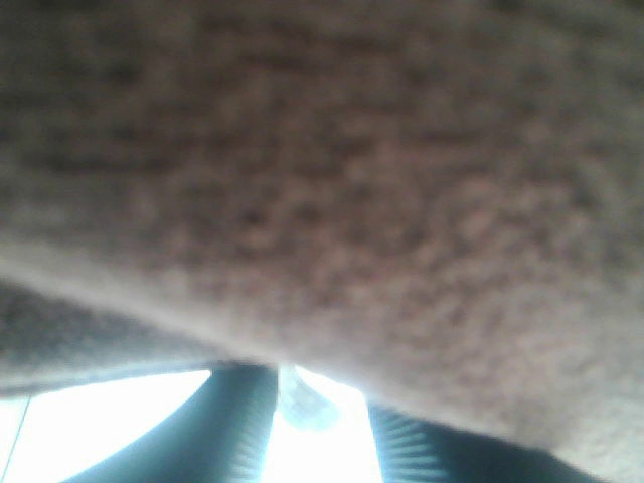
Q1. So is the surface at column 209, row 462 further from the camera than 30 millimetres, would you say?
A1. yes

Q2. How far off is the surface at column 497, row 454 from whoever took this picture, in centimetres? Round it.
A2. 7 centimetres

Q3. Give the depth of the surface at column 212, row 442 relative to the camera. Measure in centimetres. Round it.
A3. 7 centimetres

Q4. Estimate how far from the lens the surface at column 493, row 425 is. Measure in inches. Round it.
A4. 3 inches

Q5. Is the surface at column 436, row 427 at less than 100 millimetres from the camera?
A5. yes

